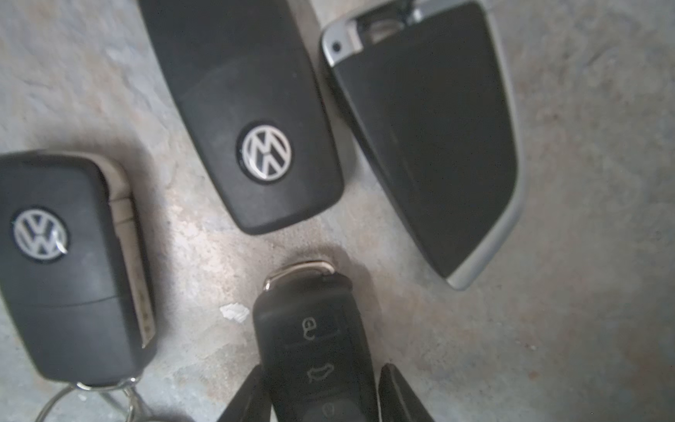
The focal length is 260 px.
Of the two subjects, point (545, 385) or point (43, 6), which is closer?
point (43, 6)

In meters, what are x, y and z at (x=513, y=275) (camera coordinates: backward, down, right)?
(-0.101, 0.023, 0.066)

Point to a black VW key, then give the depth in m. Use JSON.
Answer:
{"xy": [252, 113], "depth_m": 0.069}

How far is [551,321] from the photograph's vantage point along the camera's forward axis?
10.6 centimetres

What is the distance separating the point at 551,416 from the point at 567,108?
4.65 inches

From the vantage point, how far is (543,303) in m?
0.104

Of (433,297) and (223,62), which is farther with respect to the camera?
(433,297)

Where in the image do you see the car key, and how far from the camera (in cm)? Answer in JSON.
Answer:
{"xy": [315, 350], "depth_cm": 8.0}

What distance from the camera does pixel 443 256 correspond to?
0.080 metres

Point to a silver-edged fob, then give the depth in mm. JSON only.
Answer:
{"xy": [432, 143], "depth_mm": 75}

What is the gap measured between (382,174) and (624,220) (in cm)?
9.7

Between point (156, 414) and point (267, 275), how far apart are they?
0.071 meters

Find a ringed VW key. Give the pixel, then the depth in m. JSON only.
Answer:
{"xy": [62, 263], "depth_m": 0.069}

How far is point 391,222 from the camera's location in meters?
0.092

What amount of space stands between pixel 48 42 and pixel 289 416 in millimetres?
126

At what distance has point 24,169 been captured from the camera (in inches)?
2.52

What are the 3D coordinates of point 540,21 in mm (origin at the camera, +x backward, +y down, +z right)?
(-87, -54, 62)

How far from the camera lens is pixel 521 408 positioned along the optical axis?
0.112 meters

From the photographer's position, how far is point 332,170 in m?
0.074

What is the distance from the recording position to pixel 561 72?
90 millimetres
